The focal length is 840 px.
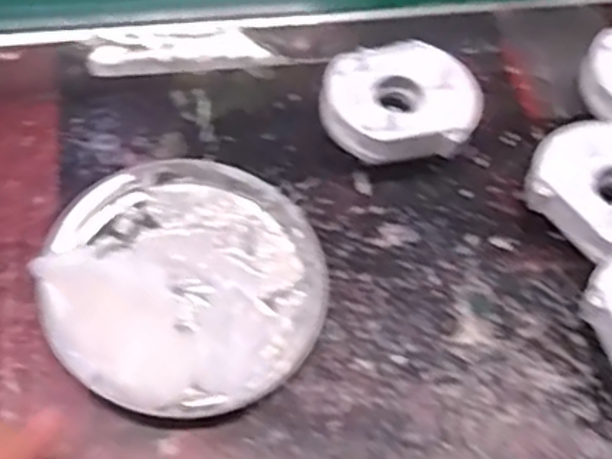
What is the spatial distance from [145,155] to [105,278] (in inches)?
3.49

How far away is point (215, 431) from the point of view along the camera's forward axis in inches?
14.35

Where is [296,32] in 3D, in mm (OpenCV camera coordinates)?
(-7, -113, 480)

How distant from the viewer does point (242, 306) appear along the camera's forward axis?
38.9 cm

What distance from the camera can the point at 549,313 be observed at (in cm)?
40.7

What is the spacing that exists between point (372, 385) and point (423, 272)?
6.4 cm

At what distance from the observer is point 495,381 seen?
388 mm

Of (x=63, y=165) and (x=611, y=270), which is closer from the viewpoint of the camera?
(x=611, y=270)

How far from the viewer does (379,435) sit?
373 mm

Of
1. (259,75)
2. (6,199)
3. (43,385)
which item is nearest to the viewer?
(43,385)

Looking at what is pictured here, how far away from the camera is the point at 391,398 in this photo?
0.382 meters

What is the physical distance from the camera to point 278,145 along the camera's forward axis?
0.439 meters

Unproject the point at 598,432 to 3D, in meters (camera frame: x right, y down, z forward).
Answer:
(0.119, 0.085, 0.380)

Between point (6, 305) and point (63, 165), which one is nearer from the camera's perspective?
point (6, 305)

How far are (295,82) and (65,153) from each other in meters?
0.133

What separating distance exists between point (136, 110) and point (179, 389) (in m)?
0.164

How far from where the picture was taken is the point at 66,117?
1.441 ft

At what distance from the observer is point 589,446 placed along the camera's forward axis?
14.78 inches

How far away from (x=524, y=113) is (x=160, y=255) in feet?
0.683

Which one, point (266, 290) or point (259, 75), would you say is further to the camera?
point (259, 75)

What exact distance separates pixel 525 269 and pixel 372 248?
0.234ft

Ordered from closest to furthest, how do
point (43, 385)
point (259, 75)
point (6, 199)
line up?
point (43, 385) → point (6, 199) → point (259, 75)

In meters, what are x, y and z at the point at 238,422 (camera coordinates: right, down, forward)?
(-0.031, 0.084, 0.367)
